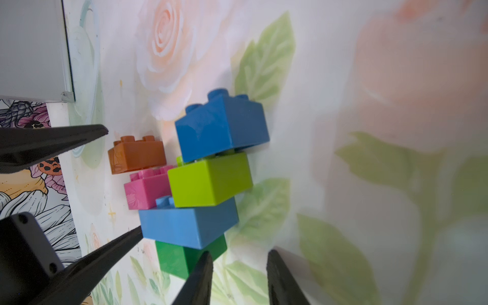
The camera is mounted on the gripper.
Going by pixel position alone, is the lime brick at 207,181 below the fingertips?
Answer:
No.
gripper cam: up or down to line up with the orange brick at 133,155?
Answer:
Move the hand up.
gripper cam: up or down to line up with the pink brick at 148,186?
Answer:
Move the hand up.
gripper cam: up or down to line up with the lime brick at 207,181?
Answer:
Move the hand up.
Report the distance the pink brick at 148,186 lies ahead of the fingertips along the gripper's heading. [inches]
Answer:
Approximately 1.5 inches.
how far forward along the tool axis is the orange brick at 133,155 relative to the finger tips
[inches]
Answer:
Roughly 2.0 inches ahead of the tips.
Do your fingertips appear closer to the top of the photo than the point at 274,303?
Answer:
Yes.
